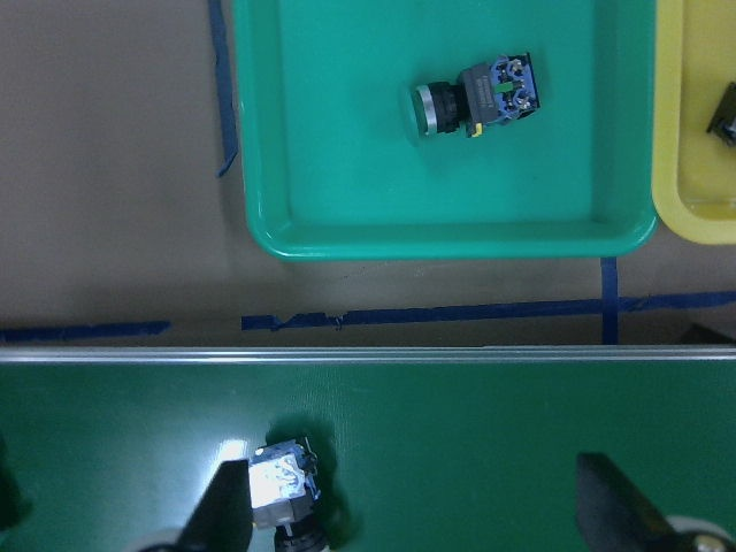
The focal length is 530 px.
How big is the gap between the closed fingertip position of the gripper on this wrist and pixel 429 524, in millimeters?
175

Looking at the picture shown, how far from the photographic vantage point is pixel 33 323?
387 mm

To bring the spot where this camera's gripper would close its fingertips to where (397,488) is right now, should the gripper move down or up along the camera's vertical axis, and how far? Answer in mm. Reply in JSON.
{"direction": "down", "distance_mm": 65}

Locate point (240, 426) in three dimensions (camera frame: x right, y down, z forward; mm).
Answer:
(-75, 87, 310)

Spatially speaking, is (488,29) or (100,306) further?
(100,306)

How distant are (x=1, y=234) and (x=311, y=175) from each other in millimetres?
227

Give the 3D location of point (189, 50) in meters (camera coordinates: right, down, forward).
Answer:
(-0.118, -0.147, 0.346)

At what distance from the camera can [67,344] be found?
387 millimetres

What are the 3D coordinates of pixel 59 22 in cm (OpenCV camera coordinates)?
(-20.5, -16.7, 35.0)

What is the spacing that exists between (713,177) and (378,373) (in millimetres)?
241

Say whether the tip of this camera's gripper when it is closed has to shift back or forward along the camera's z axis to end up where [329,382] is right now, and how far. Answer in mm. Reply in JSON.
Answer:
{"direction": "forward", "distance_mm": 141}

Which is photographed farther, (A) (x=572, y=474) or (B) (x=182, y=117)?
(B) (x=182, y=117)

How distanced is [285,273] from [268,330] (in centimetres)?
4.3

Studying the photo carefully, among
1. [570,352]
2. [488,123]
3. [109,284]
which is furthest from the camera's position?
[109,284]

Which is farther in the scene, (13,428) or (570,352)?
(13,428)

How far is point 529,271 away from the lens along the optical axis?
1.158 ft

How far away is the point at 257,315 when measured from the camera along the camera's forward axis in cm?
37.2

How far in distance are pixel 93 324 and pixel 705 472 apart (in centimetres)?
40.0

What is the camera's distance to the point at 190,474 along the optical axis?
31.7cm

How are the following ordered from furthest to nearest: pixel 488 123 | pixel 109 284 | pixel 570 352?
pixel 109 284 > pixel 488 123 > pixel 570 352

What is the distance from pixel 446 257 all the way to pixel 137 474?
228mm

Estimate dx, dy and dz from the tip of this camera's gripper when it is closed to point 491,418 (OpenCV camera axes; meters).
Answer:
(0.056, 0.021, 0.137)

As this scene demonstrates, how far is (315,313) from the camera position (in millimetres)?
369

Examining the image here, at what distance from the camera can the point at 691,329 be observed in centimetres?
34.8

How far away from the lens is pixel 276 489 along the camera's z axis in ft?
0.99

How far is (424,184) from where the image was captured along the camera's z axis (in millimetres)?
347

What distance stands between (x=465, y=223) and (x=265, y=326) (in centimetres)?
15.4
